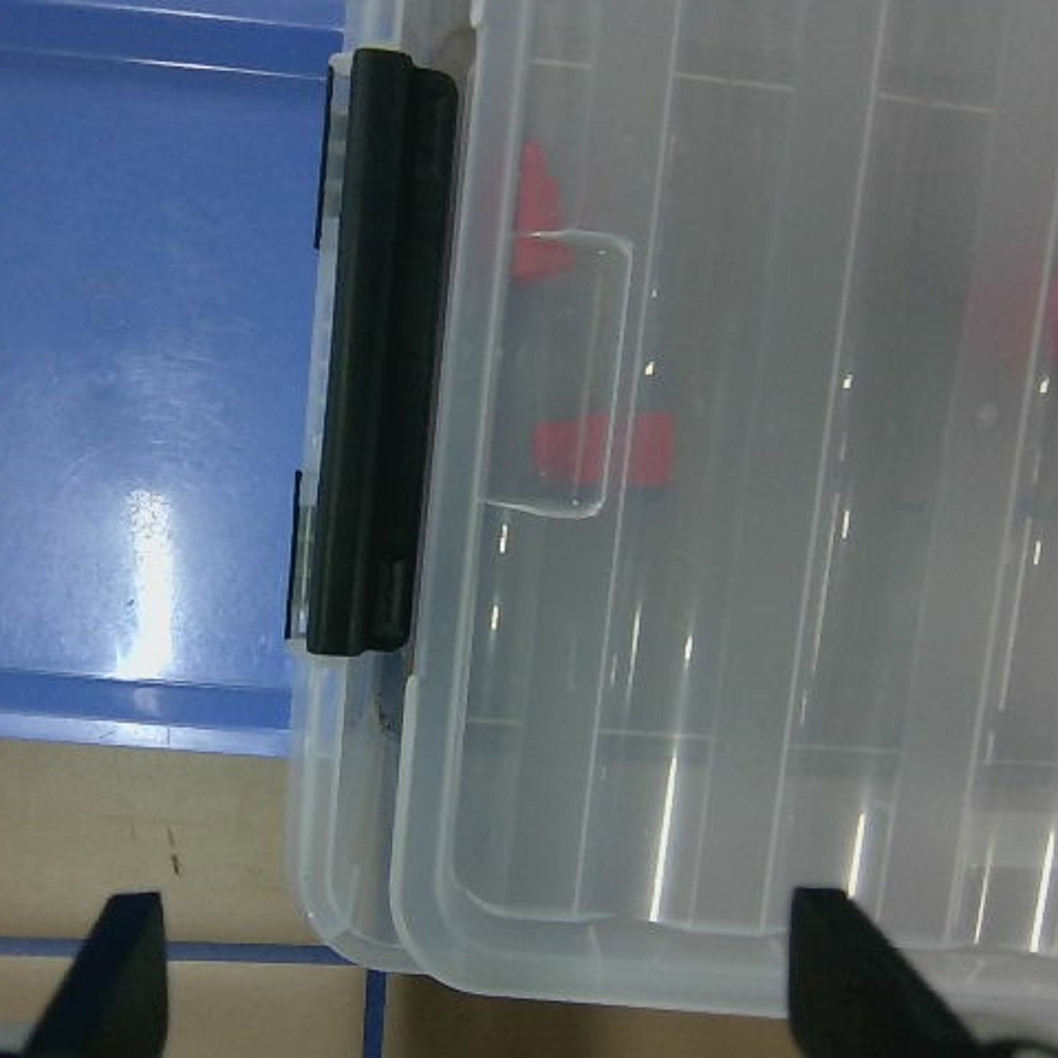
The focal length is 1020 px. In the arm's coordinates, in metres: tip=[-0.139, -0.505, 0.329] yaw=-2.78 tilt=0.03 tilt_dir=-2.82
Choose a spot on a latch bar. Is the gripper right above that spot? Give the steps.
Latch bar: pixel (366, 353)
Where the gripper would land: (433, 673)
Gap right in the image: about -0.019 m
Gap up in the image: about 0.095 m
Image right, in the arm's axes = (cos(yaw), sin(yaw)) = (cos(-2.78), sin(-2.78)) = (-0.935, -0.354)
Image up, in the arm's axes = (-sin(yaw), cos(yaw)) = (0.354, -0.935)
Move = gap right * image right + gap up * image up = -0.019 * (-0.935, -0.354) + 0.095 * (0.354, -0.935) = (0.051, -0.082) m
Target = tip + move = (-0.139, -0.505) + (0.051, -0.082) = (-0.088, -0.587) m
Length of the move = sqrt(0.051^2 + (-0.082)^2) = 0.097 m
Lined up (within 0.02 m)? 0.097 >= 0.02, so no
